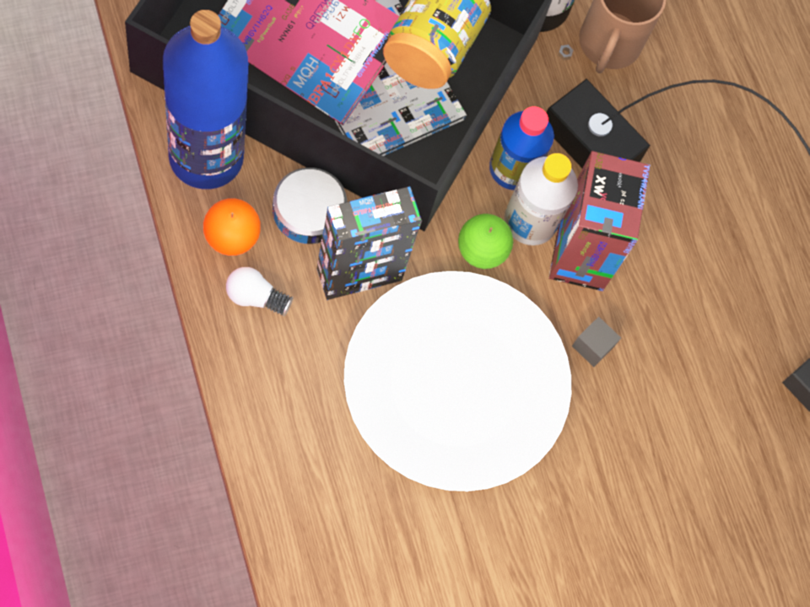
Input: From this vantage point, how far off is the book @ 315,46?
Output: I'd estimate 6.1 ft.
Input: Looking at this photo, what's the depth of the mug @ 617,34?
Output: Roughly 6.2 ft.
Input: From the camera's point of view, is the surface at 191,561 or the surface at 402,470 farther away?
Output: The surface at 191,561 is further away.
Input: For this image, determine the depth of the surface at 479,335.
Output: That's 6.0 ft.
